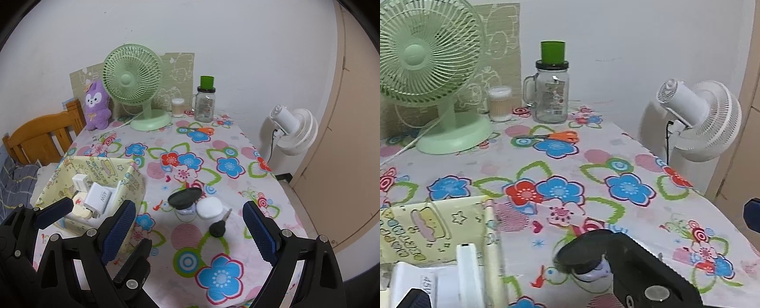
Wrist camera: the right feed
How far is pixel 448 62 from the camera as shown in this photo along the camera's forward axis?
374 millimetres

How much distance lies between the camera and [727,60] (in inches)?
39.46

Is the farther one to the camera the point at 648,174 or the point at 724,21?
the point at 724,21

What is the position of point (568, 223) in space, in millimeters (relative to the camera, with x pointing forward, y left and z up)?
(341, 2, -91)

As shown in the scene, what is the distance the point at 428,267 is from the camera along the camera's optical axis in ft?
0.807

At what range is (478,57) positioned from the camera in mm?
408

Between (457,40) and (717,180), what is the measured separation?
1.382 m

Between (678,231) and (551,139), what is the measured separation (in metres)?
0.308

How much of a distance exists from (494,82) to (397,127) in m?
0.264

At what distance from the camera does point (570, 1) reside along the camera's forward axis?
0.629 m

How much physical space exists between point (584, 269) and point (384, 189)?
0.362 meters

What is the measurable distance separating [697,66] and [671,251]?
34.47 inches

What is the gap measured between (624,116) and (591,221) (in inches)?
24.40

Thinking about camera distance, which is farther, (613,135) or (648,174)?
(613,135)

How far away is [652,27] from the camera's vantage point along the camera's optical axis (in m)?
0.777

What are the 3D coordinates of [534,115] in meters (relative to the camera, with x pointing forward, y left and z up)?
(0.614, 0.079, 0.090)

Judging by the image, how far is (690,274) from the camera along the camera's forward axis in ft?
0.923

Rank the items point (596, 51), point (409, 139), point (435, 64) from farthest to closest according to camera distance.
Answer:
1. point (596, 51)
2. point (409, 139)
3. point (435, 64)

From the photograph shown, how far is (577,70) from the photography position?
739 millimetres

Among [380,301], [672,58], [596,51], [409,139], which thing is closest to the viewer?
[380,301]

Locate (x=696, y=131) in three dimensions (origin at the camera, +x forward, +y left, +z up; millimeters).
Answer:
(787, -397, 86)

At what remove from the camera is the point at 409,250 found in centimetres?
22.9

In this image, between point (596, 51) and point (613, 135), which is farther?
point (596, 51)
